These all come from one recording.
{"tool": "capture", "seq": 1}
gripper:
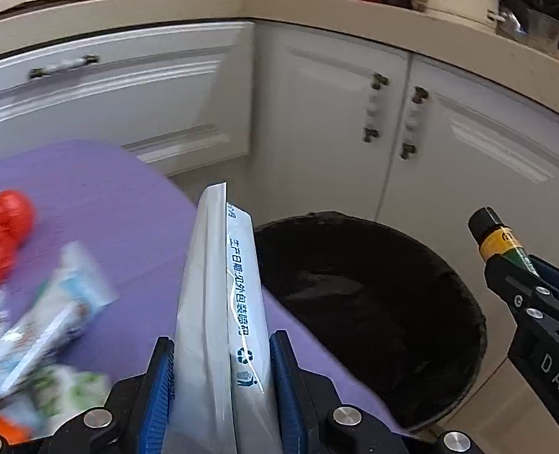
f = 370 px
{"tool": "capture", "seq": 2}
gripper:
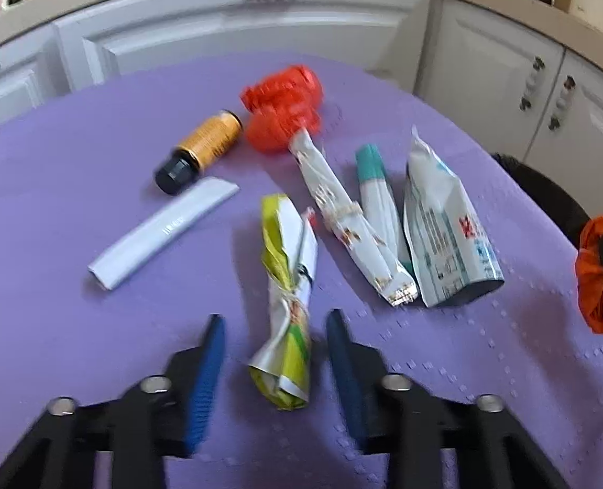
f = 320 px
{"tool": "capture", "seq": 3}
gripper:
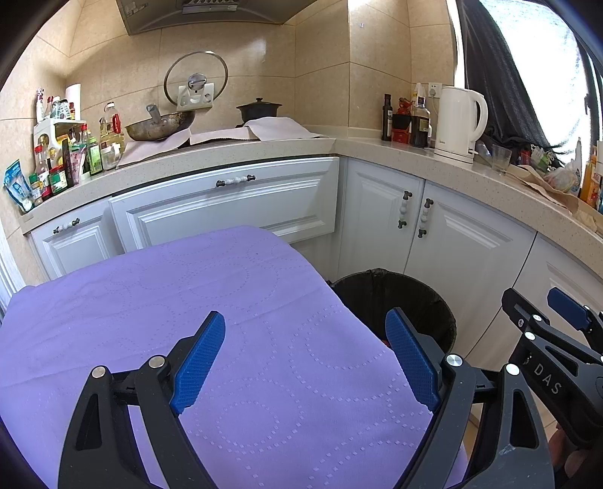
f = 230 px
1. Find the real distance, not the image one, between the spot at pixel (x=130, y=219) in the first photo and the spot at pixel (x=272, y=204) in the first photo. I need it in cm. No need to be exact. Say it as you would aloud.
Sixty-four centimetres
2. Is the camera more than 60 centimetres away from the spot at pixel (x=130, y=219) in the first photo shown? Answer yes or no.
No
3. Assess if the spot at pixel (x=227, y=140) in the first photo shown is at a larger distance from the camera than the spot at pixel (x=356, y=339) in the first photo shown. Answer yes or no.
Yes
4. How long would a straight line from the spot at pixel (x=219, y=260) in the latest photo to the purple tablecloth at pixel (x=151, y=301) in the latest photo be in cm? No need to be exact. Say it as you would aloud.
Fifteen centimetres
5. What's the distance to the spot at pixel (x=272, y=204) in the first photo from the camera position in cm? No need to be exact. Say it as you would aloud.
Ninety centimetres
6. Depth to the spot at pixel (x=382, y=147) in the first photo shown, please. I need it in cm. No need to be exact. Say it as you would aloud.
Sixty centimetres
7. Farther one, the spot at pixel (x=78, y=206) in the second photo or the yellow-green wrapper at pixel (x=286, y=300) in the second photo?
The spot at pixel (x=78, y=206) in the second photo
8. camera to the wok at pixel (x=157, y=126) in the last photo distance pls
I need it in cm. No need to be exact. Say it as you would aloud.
Sixty centimetres
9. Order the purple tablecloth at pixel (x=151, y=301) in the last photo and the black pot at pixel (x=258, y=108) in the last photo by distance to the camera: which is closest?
The purple tablecloth
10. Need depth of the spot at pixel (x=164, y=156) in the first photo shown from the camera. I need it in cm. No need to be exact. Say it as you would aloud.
Seventy-one centimetres
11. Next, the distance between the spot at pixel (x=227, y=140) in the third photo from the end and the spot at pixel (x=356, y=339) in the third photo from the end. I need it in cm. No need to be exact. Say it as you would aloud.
Fifty-two centimetres
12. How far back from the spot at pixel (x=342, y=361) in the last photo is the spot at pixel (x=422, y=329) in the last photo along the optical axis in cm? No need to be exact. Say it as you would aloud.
Twenty-two centimetres
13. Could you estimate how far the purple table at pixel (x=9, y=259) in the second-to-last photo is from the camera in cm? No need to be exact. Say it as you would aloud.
Fourteen centimetres
